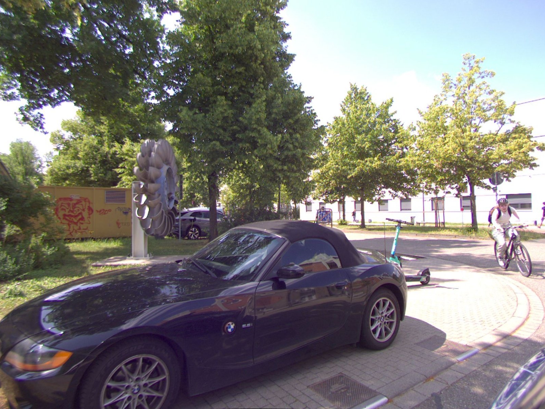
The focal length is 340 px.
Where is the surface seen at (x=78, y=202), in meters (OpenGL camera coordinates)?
(-9.54, 0.11, -16.21)

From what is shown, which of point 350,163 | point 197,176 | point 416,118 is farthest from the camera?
point 350,163

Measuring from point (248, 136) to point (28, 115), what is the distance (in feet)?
41.9

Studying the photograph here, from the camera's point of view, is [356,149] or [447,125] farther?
[356,149]

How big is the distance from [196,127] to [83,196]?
9336 mm

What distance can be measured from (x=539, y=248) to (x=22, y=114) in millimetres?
22304

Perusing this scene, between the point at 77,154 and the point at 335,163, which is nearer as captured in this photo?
the point at 335,163

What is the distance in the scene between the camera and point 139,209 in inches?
318

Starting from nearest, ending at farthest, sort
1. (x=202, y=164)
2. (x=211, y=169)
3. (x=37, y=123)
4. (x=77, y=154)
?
(x=202, y=164) → (x=211, y=169) → (x=37, y=123) → (x=77, y=154)

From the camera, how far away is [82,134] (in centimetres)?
2767

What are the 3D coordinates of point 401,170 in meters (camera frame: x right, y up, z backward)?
(8.16, 2.05, -21.73)

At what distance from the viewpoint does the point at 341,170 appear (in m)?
21.4

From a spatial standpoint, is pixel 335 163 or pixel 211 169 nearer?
pixel 211 169

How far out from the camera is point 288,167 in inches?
424

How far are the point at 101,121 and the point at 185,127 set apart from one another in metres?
20.7

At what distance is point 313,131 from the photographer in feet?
34.9

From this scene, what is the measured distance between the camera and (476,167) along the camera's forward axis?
18907mm

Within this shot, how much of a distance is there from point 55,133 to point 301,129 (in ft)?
81.5

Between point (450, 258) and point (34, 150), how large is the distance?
297ft

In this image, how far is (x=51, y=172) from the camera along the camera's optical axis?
27.7 m

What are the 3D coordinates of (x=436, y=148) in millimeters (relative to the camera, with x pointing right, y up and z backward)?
(7709, 2554, -16226)

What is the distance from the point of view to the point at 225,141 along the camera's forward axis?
1117 cm

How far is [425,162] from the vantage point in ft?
57.1
